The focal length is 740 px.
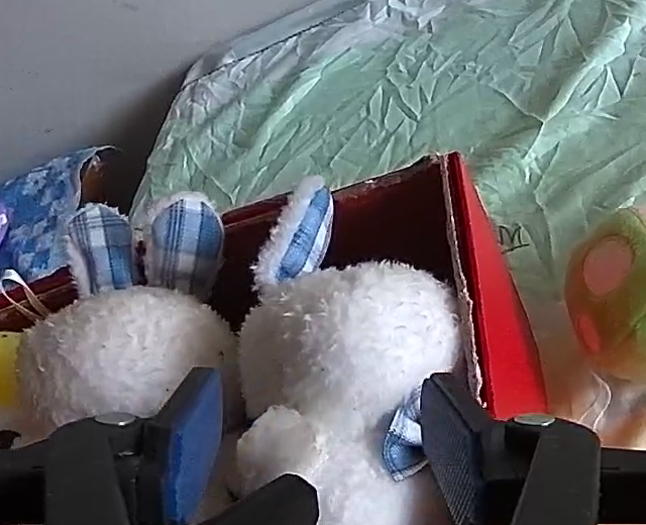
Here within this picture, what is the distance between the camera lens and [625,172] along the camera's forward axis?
0.387 metres

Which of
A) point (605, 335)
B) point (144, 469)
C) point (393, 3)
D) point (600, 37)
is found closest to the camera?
point (144, 469)

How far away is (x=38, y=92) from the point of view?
763 mm

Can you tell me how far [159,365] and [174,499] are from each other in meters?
0.140

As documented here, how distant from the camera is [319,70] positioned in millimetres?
584

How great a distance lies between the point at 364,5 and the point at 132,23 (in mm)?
233

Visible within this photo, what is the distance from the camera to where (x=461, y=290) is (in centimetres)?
21.8

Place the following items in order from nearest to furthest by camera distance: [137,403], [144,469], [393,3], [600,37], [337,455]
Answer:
[144,469] < [337,455] < [137,403] < [600,37] < [393,3]

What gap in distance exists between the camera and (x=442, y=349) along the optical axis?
205 millimetres

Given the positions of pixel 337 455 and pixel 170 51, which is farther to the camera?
pixel 170 51

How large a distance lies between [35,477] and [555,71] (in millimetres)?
448

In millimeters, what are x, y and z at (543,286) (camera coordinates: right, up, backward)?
(110, -13, -367)

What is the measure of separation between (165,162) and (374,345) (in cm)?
44.2

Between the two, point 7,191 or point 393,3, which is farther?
point 7,191

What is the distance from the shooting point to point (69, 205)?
25.89 inches

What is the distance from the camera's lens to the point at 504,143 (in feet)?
1.453

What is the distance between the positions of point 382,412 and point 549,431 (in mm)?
106

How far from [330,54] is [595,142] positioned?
255 mm

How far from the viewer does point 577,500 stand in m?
0.076

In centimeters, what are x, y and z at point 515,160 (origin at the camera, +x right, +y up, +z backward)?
(11.2, 5.9, -42.7)

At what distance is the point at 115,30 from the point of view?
2.274 feet

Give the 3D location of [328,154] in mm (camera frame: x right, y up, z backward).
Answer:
(4, 74, -514)

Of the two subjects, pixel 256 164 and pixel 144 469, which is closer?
pixel 144 469
